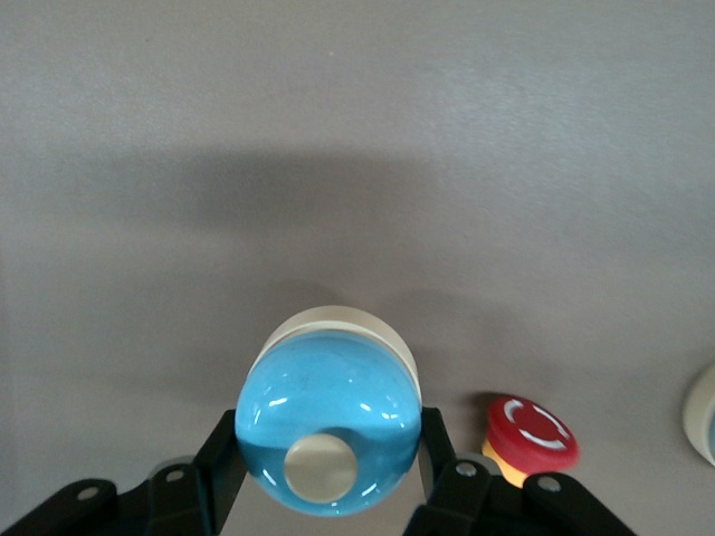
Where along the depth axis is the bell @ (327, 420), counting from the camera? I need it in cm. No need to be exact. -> around 12 centimeters
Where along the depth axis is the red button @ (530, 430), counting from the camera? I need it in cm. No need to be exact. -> around 18 centimeters
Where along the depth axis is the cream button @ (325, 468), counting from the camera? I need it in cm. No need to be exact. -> around 12 centimeters
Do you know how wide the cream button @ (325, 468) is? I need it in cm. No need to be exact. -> around 2 centimeters
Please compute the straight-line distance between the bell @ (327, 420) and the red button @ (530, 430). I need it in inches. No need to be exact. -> around 4 inches
